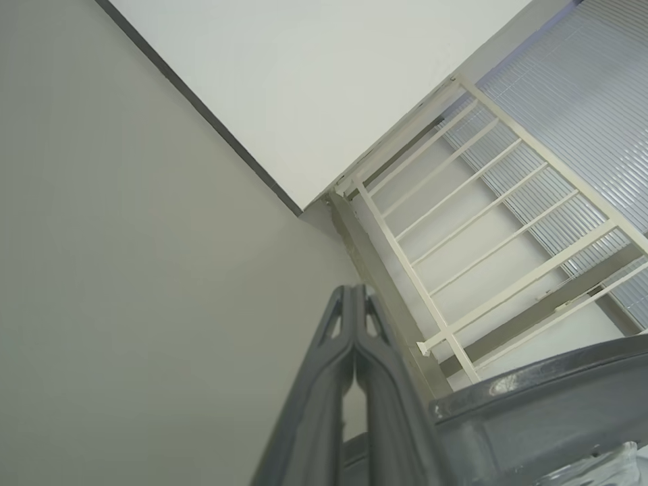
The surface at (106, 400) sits 0.548 meters from the camera.
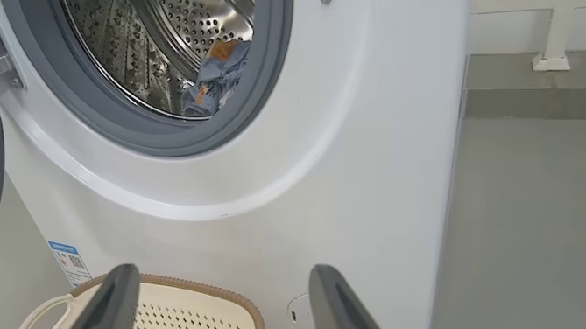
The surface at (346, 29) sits 0.337 meters from the camera.
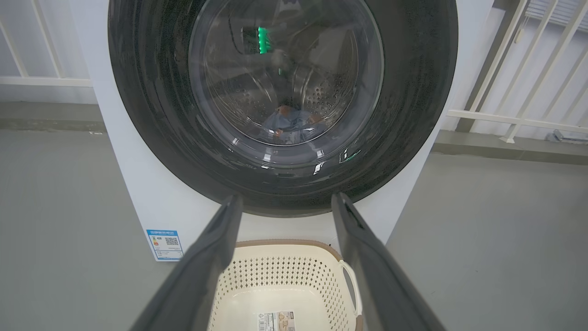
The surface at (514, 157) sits 1.163 meters from the camera.
